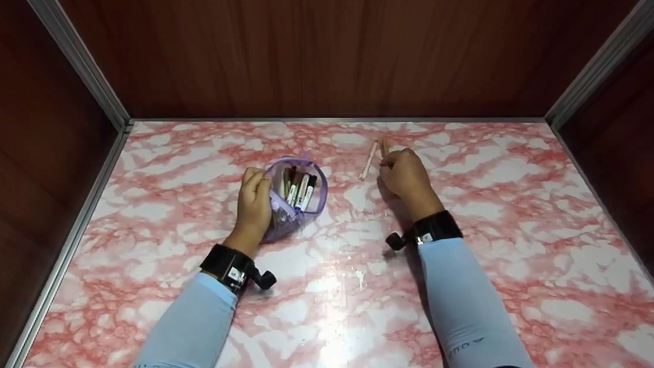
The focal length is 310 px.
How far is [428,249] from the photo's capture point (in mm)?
540

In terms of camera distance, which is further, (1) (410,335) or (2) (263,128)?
(2) (263,128)

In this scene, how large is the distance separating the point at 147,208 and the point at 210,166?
165 mm

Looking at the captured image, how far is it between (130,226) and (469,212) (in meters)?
0.720

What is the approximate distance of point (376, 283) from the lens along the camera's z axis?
1.887ft

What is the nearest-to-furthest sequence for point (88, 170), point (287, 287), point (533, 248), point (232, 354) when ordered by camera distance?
point (232, 354)
point (287, 287)
point (533, 248)
point (88, 170)

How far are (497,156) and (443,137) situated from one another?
0.131 meters

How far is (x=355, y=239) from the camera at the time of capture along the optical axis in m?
0.626

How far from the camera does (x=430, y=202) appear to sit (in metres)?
0.587

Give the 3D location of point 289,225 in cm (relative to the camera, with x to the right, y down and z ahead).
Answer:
(-7.3, 8.0, 58.8)

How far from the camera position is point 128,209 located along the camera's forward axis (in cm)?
63.4

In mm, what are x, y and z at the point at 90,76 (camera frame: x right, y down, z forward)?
(-556, -252, 683)

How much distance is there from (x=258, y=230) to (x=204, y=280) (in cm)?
12.5

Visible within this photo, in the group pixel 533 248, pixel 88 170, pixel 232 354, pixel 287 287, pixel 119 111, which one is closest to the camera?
pixel 232 354

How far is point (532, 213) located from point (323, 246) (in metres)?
0.458

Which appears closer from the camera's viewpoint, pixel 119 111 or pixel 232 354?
pixel 232 354

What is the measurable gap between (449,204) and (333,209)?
0.254m

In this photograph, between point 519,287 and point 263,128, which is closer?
point 519,287

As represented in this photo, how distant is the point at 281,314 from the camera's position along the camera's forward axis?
1.740 feet

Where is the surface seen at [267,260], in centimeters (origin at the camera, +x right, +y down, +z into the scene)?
(-11.7, 15.0, 58.8)

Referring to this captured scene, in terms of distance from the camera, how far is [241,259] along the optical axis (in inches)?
20.37

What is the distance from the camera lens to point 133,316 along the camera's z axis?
511mm

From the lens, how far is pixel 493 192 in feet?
2.352
